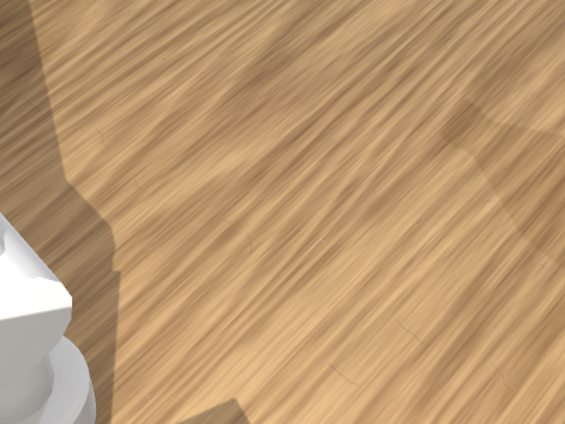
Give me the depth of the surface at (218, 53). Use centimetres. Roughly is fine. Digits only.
84
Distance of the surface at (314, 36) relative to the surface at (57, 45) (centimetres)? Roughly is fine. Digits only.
18
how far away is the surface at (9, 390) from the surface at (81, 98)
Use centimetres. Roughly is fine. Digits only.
29
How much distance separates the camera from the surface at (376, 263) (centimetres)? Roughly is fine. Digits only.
71
